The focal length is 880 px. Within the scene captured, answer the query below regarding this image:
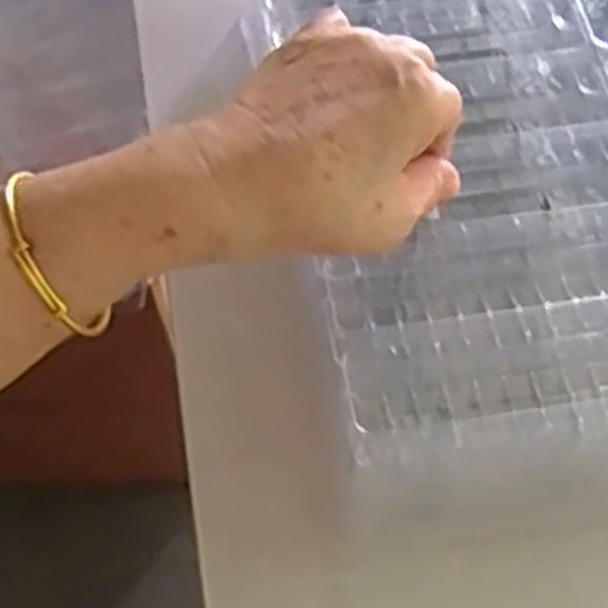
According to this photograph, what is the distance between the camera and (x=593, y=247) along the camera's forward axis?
45.8cm

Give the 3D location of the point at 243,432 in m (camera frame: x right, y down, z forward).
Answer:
(-0.033, 0.071, 0.482)

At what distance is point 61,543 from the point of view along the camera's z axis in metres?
1.123

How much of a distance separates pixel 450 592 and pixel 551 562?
58mm

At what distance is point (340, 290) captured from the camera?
0.451 m

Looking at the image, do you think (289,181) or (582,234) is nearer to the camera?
(289,181)

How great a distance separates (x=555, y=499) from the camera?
466 mm

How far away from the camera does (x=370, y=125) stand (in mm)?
355

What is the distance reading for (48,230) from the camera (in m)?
0.352

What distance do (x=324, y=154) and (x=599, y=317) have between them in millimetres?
167

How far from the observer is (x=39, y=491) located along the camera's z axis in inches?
43.98

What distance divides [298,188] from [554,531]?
24.3 centimetres

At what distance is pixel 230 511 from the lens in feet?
1.532

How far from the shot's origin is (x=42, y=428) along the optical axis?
3.509 feet

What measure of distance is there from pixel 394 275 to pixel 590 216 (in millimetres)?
104

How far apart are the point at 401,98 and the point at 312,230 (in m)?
0.060

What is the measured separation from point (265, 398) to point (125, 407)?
61.4 centimetres

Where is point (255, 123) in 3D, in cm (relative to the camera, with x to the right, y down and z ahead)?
(-1.7, -6.6, 35.9)

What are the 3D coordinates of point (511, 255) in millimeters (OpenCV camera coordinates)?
(107, -24, 461)

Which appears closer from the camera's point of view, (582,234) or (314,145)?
(314,145)
